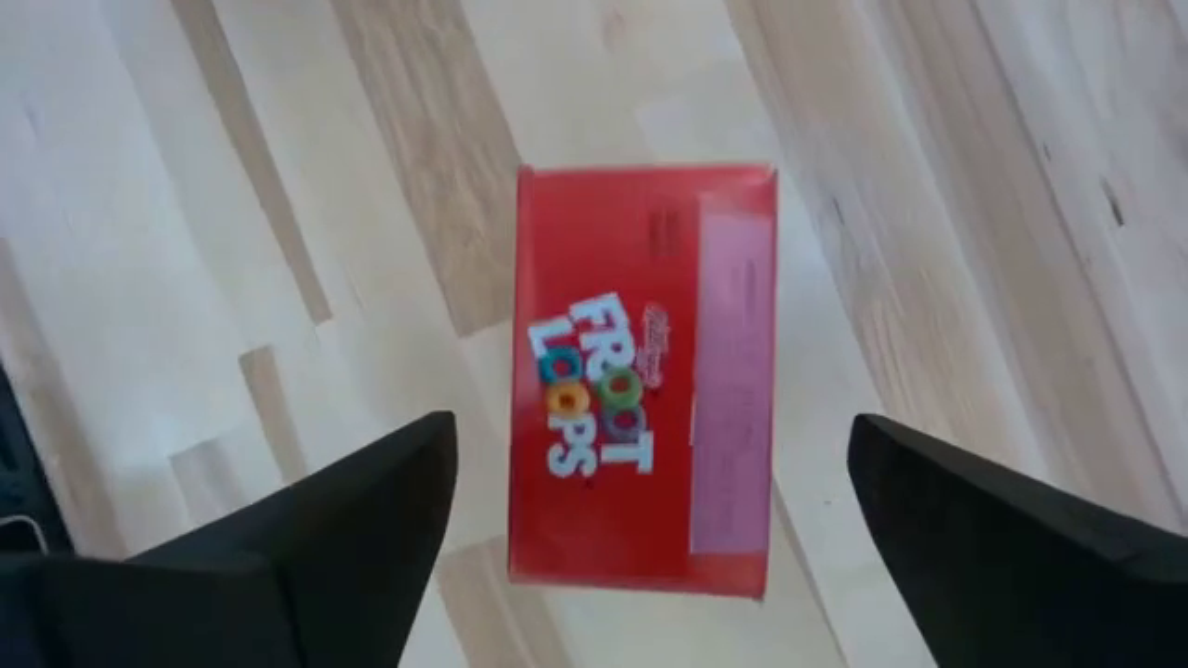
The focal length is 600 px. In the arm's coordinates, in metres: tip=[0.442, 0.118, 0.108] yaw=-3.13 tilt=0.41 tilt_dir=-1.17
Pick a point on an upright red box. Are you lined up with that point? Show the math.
Upright red box: at (643, 403)
Going straight down, the gripper lands at: (659, 441)
Error right in the picture ~ -0.002 m
Error up in the picture ~ 0.008 m
Picture right, in the arm's axes = (cos(yaw), sin(yaw)) = (cos(-3.13), sin(-3.13)) = (-1.000, -0.012)
Picture up, in the arm's axes = (-sin(yaw), cos(yaw)) = (0.012, -1.000)
Move = error right * picture right + error up * picture up = -0.002 * (-1.000, -0.012) + 0.008 * (0.012, -1.000) = (0.002, -0.008) m
New position = tip + move = (0.442, 0.118) + (0.002, -0.008) = (0.444, 0.110) m
Length of the move = sqrt(0.002**2 + (-0.008)**2) = 0.008 m
Lined up (within 0.02 m)? 0.008 < 0.02, so yes
